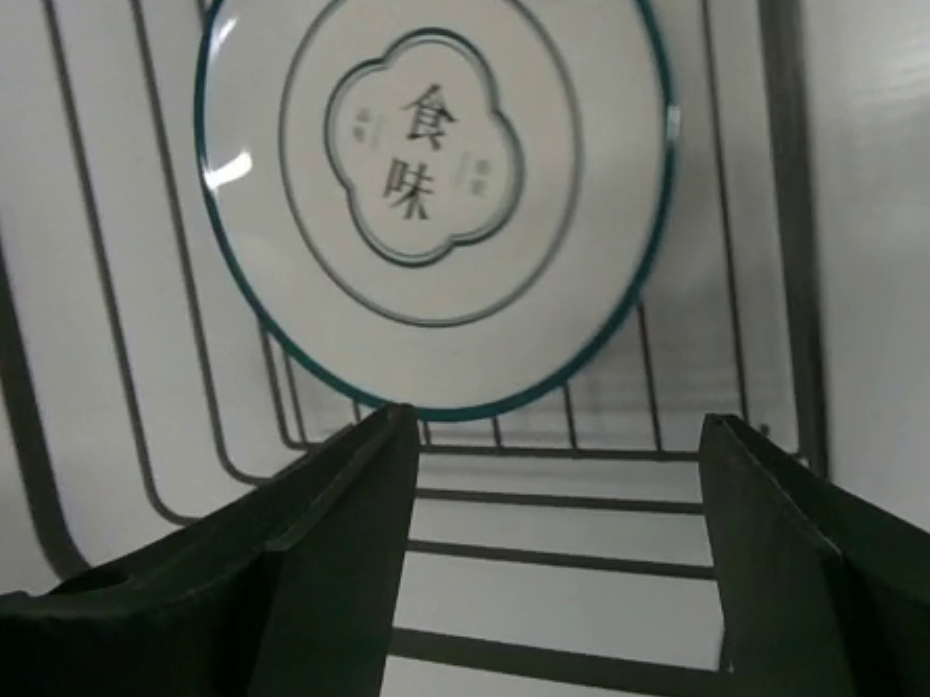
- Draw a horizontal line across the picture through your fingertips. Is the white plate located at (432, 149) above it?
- Yes.
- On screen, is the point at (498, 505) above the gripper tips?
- No.
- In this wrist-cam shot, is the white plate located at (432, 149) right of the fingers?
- No.
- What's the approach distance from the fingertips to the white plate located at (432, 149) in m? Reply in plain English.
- About 0.159 m along the axis.
